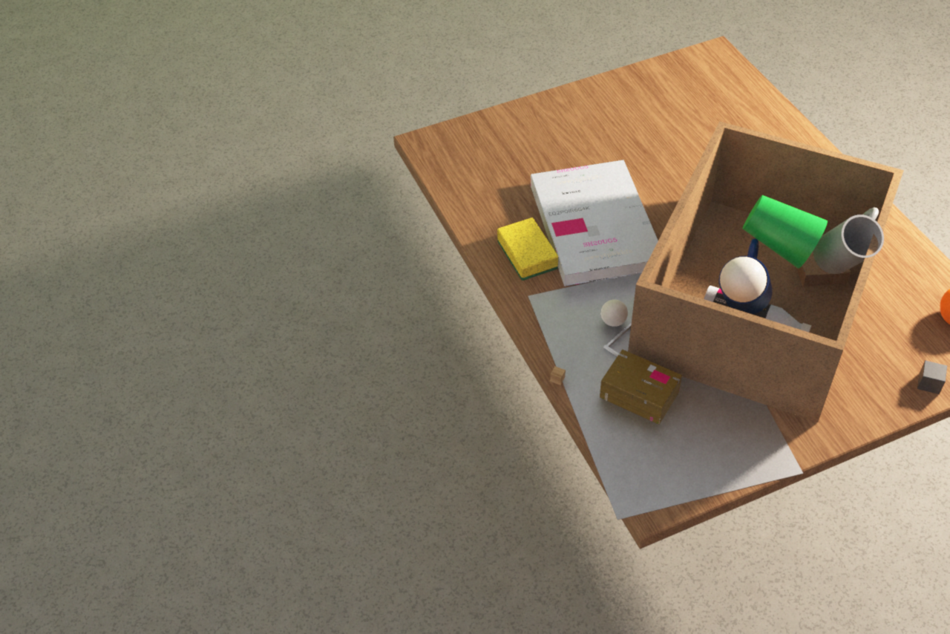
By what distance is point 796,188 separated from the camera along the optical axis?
1.870 meters

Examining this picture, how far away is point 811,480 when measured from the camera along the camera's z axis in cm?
230.6

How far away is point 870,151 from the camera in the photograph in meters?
2.961

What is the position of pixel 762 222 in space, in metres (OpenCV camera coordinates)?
(0.431, -0.142, 1.679)

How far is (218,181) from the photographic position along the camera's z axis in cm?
295.4

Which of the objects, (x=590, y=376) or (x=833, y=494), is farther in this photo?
(x=833, y=494)

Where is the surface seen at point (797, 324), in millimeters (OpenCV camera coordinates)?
(497, 12, 1730)

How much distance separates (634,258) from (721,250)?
0.158 metres

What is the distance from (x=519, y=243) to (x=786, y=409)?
1.682 feet

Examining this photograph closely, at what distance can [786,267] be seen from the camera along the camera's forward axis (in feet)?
6.117

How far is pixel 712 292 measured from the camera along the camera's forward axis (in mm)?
1761

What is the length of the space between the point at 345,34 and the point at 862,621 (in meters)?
2.203

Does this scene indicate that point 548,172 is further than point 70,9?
No

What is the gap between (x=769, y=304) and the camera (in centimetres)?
174.6

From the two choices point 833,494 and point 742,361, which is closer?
point 742,361

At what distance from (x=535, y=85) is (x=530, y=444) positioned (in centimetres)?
122.2

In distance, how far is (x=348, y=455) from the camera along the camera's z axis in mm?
2378
